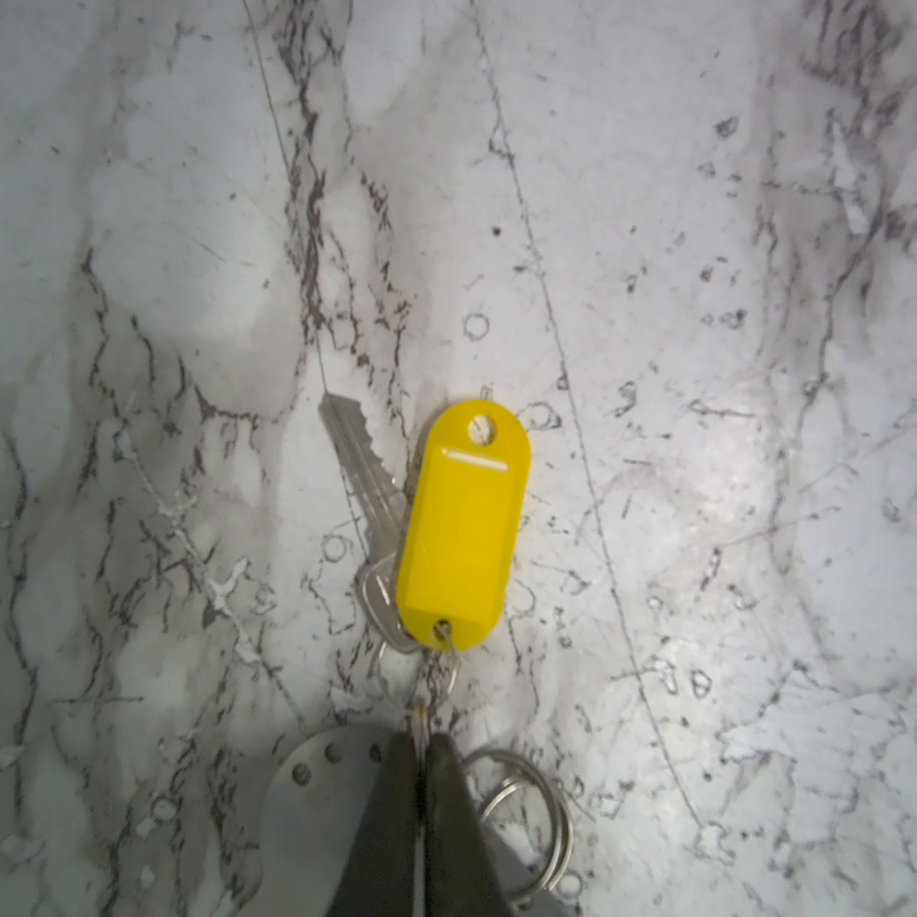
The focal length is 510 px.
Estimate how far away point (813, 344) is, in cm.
10.8
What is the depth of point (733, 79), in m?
0.109
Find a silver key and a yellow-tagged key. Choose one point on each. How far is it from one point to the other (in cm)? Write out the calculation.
Silver key: pixel (381, 498), depth ≈ 10.9 cm
Yellow-tagged key: pixel (478, 450), depth ≈ 10.5 cm
Difference in the image plane ≈ 2.2 cm
Depth difference = 10.9 - 10.5 = 0.4 cm
Total distance = √(difference in the image plane² + depth difference²) = √(2.2² + 0.4²) = 2.2 cm
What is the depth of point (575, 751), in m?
0.108
